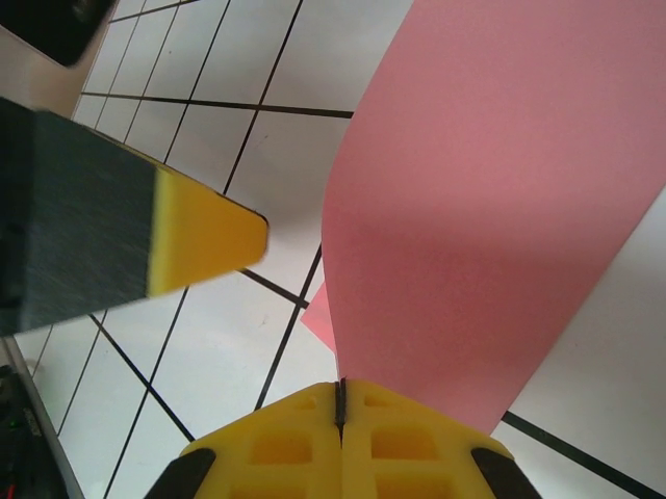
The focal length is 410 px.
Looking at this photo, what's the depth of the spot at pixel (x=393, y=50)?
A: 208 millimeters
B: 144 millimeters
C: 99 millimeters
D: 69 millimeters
A
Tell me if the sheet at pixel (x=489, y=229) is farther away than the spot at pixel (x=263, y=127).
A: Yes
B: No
B
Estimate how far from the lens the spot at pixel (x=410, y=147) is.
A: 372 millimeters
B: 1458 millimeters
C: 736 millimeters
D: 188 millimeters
D
